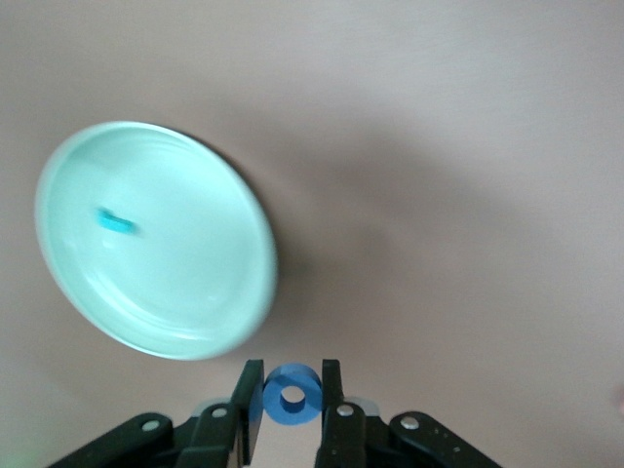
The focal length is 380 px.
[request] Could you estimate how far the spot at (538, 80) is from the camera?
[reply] 9.0 inches
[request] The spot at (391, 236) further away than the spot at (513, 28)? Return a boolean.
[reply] true
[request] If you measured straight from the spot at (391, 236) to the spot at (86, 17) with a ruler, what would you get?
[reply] 10.6 inches
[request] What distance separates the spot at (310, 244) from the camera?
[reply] 11.6 inches
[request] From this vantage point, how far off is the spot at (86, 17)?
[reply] 10.5 inches
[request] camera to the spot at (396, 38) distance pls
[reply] 9.3 inches
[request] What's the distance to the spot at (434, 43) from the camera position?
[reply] 9.2 inches
